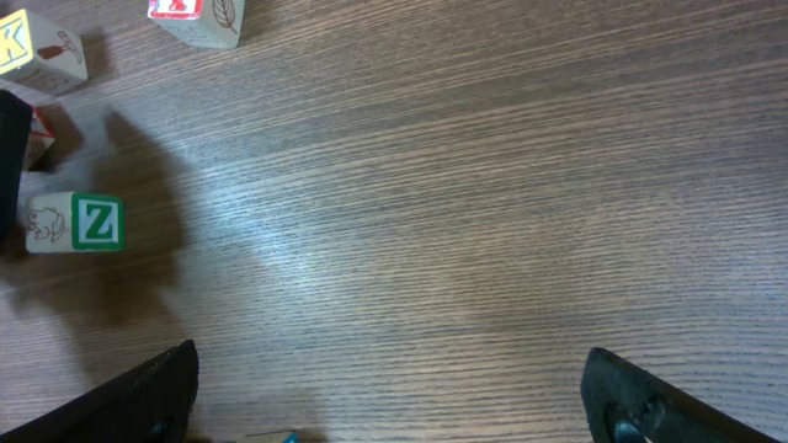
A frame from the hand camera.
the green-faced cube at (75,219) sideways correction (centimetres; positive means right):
-15.9
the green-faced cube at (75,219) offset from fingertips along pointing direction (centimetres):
10.8
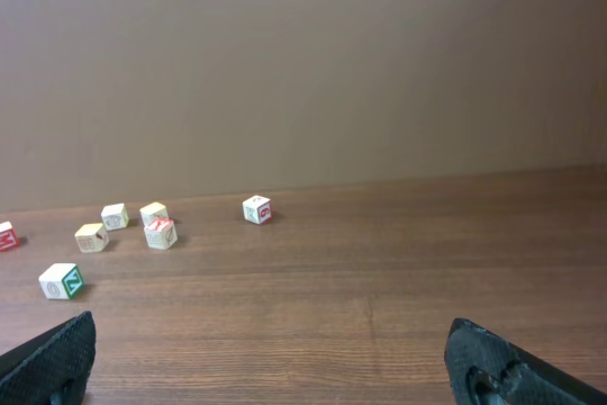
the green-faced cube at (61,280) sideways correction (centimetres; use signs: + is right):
-23.7
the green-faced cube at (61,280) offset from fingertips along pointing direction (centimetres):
25.9
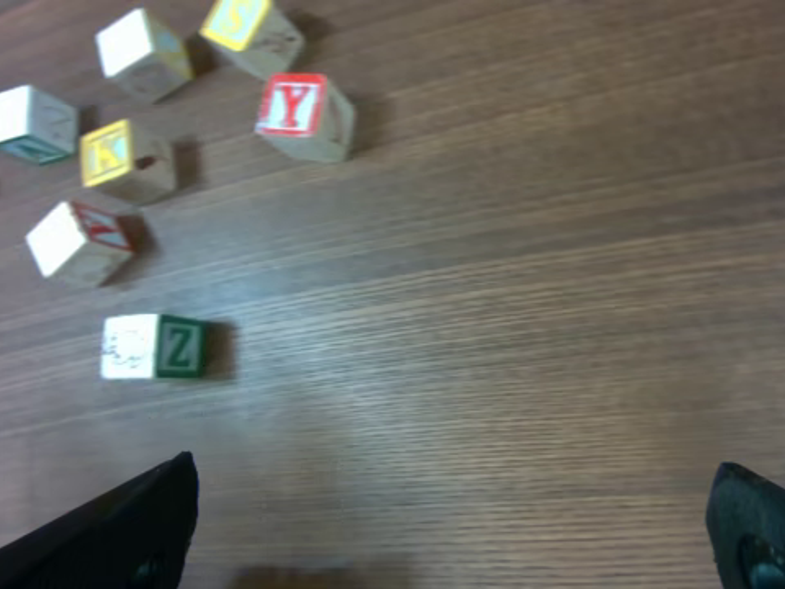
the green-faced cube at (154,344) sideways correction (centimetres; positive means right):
-13.6
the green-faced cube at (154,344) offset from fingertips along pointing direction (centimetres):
13.4
